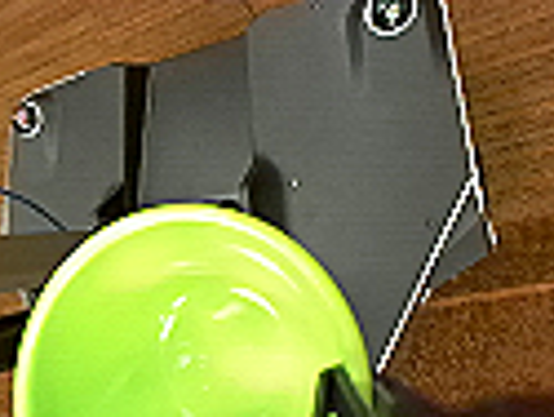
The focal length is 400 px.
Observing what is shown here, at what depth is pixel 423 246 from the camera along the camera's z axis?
1.244 feet

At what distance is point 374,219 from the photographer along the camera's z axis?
404 millimetres

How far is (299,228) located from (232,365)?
0.926ft

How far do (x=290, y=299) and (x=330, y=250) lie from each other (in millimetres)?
272

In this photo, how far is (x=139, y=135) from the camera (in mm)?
578

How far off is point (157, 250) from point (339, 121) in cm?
32.6

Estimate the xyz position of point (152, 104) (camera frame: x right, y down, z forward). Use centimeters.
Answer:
(-18.3, -15.4, 59.9)

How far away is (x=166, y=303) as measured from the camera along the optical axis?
0.163m

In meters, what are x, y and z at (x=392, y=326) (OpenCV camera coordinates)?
(0.109, 0.111, 0.375)

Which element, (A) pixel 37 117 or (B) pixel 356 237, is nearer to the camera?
(B) pixel 356 237

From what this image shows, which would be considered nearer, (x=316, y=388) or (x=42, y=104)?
(x=316, y=388)

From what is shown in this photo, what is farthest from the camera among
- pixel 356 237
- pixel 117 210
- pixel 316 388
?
pixel 117 210

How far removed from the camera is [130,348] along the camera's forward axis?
0.522ft

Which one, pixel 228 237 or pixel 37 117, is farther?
pixel 37 117

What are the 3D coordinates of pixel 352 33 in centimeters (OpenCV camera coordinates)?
(8.4, -19.6, 44.5)

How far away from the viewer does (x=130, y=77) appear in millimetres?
581

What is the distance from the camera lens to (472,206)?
14.99 inches

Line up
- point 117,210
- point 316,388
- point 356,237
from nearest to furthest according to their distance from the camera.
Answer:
point 316,388 < point 356,237 < point 117,210

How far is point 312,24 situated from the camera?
46.7 centimetres

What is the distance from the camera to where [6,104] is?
0.930m

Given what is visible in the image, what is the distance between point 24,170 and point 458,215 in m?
0.612

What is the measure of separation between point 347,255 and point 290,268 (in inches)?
10.97

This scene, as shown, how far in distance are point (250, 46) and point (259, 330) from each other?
0.420m
